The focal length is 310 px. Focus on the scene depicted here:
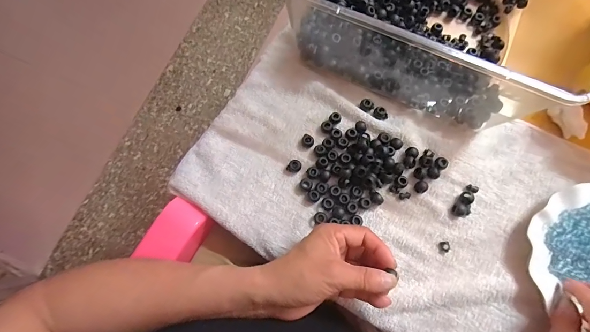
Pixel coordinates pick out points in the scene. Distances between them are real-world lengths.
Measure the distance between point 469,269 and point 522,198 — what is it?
0.365 ft

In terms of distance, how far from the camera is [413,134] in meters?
0.396

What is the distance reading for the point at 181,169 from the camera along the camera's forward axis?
38.4cm

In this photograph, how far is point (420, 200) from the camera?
0.376 m

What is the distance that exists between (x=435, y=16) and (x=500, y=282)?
0.361 m

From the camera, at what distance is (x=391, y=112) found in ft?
1.349

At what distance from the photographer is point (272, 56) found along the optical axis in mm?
424

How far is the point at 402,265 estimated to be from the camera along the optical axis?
359mm

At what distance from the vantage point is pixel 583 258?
1.130ft

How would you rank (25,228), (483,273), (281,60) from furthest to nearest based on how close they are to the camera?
(25,228) → (281,60) → (483,273)

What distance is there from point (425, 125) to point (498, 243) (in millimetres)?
164

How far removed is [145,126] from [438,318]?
2.905ft

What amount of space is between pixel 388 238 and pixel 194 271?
0.219m

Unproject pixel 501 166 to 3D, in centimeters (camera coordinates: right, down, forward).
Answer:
(25.8, 0.1, 38.7)

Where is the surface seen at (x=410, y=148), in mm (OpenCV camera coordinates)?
(143, -21, 382)

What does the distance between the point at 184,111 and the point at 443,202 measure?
0.801m

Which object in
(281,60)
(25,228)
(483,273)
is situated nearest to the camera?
(483,273)

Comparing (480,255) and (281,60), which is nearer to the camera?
(480,255)

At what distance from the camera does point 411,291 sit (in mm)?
350

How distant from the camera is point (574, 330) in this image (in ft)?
1.001

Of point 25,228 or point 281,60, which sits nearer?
point 281,60

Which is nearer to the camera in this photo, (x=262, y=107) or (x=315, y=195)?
(x=315, y=195)

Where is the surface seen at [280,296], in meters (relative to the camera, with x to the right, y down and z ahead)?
(-0.013, 0.119, 0.281)
